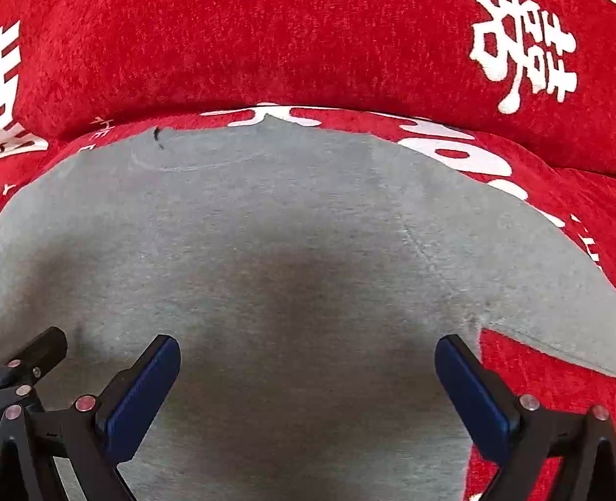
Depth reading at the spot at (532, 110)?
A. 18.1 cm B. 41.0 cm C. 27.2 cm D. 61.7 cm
C.
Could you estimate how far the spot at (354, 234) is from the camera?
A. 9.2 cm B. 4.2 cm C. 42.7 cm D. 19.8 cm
D.
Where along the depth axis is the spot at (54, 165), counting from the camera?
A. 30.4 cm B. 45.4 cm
A.
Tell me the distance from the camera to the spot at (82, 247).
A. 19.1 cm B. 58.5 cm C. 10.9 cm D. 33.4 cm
A.
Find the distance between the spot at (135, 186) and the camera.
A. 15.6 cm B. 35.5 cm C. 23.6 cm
C.
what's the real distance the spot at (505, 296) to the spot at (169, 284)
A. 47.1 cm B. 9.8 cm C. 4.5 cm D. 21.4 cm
D.
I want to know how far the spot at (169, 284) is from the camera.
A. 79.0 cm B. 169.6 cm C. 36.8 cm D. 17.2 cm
D.
